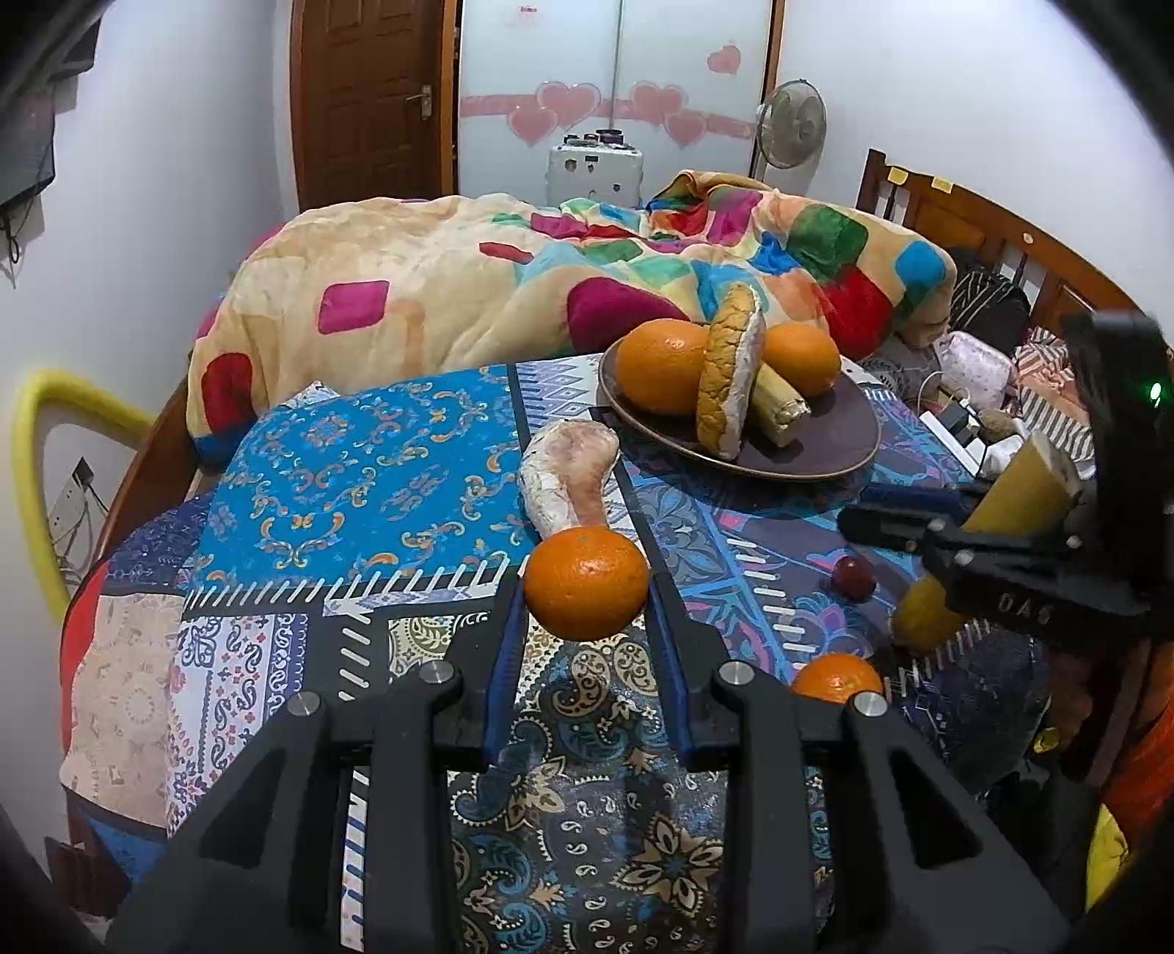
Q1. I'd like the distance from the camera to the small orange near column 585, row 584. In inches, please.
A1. 4.2 in from the camera.

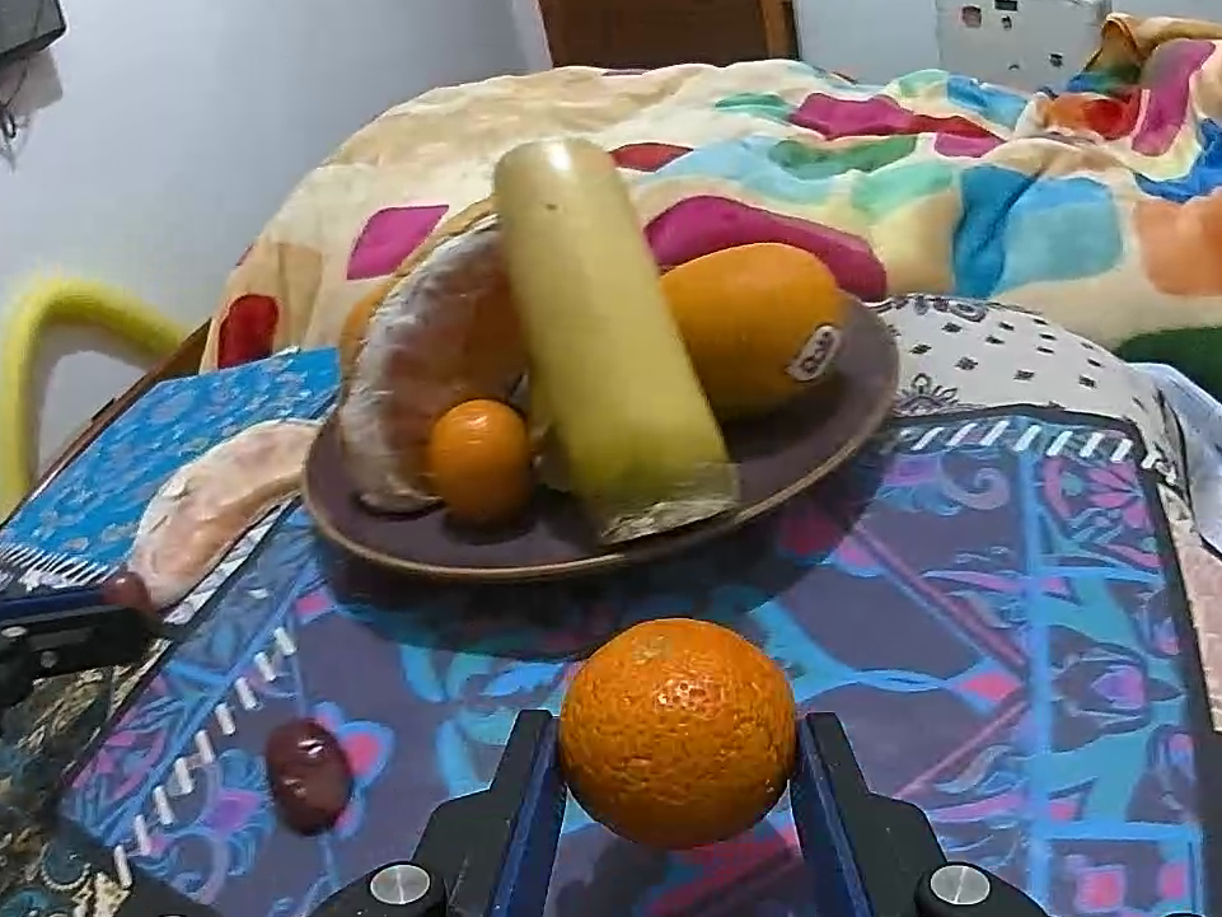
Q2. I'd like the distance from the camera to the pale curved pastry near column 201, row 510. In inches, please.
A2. 9.8 in from the camera.

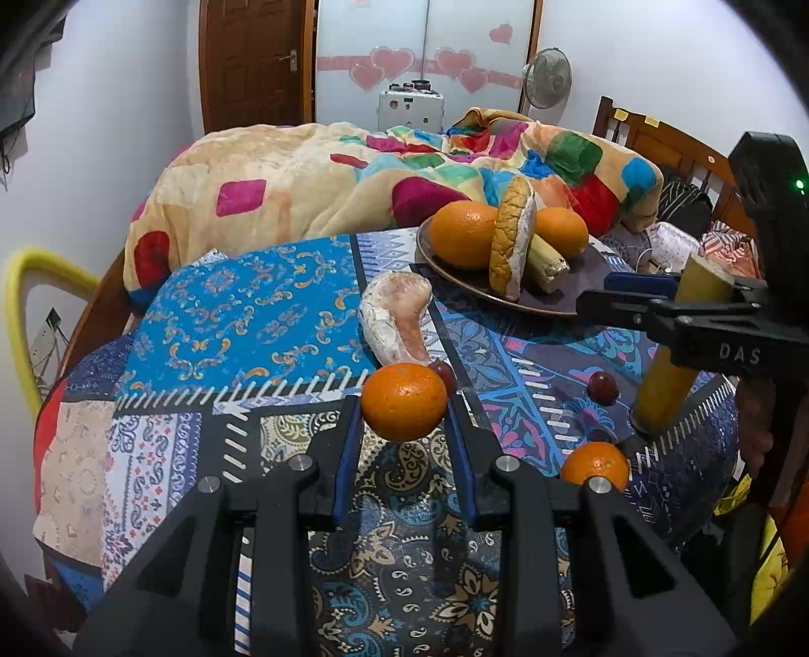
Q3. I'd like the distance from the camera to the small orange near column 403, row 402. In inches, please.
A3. 4.2 in from the camera.

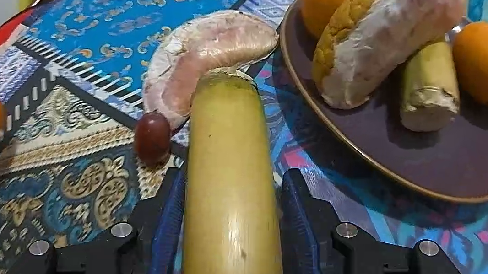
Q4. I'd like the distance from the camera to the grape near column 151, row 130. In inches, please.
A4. 5.0 in from the camera.

